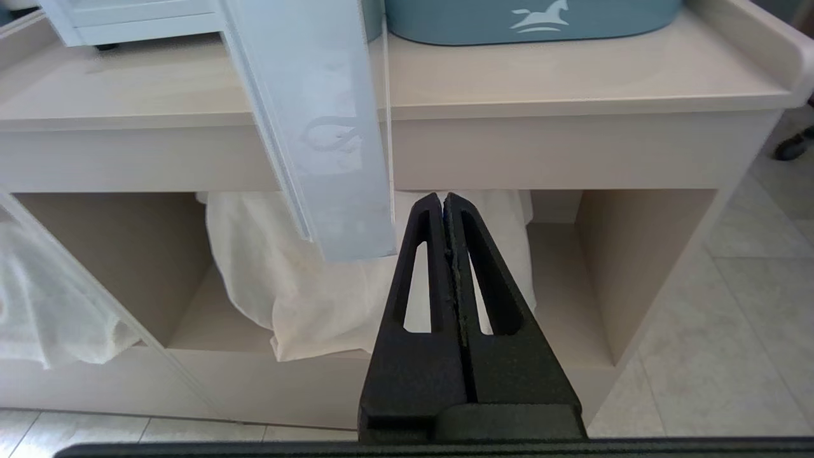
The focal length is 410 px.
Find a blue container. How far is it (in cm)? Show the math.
Pixel: (453, 23)
Opposite edges: (388, 22), (670, 22)
Span in the image = 670 - 388 = 282 px
Real span ≈ 29.9 cm
Depth = focal length × real span / span in the image = 410 × 29.9 / 282 = 43.5 cm
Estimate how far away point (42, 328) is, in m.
0.79
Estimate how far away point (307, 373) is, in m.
0.80
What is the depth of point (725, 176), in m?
0.40
